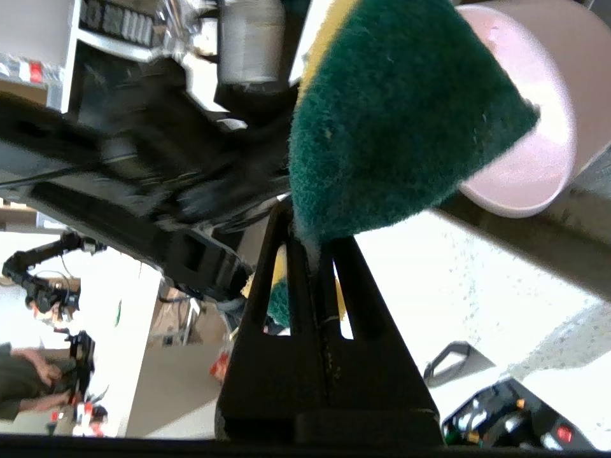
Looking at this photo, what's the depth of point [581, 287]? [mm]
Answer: 344
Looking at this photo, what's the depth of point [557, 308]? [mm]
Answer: 355
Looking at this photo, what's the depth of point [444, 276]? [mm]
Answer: 442
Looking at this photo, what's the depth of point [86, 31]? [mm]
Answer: 1045
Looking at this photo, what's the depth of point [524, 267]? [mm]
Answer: 376
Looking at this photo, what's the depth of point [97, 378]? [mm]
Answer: 1660
